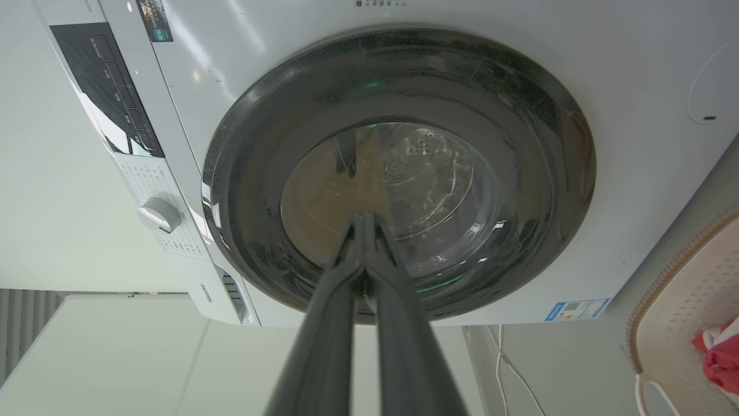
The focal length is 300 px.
> What's the depth to the spot at pixel (254,244)?
About 43.9 centimeters.
> Estimate the true distance between the spot at pixel (207,75) and the spot at pixel (497,353).
About 134.3 centimeters.
> Taking the spot at pixel (551,29) as the reference, how far behind it is the spot at pixel (226,369) in depth?
About 91.2 centimeters.
> How far back from the lens is the spot at pixel (207,75)?
About 33.1 centimeters.
